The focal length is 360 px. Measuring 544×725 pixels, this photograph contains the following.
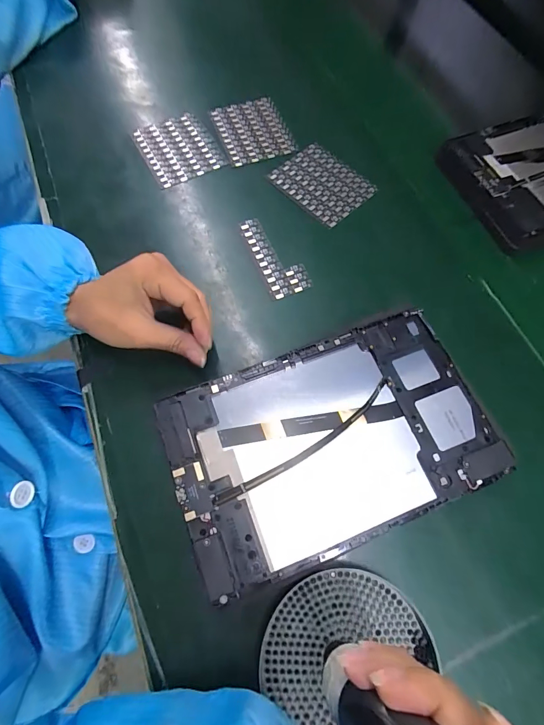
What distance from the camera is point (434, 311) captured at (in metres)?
0.350

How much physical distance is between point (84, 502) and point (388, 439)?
28.2 cm

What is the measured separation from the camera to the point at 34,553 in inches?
11.81

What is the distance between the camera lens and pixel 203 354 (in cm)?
28.7

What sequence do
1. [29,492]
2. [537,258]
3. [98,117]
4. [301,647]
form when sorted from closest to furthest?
1. [301,647]
2. [29,492]
3. [537,258]
4. [98,117]

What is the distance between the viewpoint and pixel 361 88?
31.11 inches

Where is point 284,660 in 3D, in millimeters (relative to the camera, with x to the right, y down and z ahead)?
(8, 200, 242)

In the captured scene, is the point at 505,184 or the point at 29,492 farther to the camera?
the point at 505,184

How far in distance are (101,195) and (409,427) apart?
1.294 feet

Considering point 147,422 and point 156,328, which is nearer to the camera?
point 156,328

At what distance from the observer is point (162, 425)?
0.917ft

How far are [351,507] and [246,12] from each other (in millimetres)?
813

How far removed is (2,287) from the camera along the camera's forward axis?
26.2 cm

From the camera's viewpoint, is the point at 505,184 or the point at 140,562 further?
the point at 505,184

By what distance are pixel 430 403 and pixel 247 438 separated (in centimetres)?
14.9

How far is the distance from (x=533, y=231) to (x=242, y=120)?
348mm

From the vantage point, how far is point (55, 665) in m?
0.315

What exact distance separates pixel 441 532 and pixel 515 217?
0.322 m

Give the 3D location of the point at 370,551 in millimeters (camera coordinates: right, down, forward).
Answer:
(73, 139, 265)

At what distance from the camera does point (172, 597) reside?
0.846 feet

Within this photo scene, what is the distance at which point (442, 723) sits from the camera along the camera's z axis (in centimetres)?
13.5

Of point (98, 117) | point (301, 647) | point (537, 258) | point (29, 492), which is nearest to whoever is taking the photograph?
point (301, 647)

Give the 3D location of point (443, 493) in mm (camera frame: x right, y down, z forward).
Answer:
(125, 95, 262)
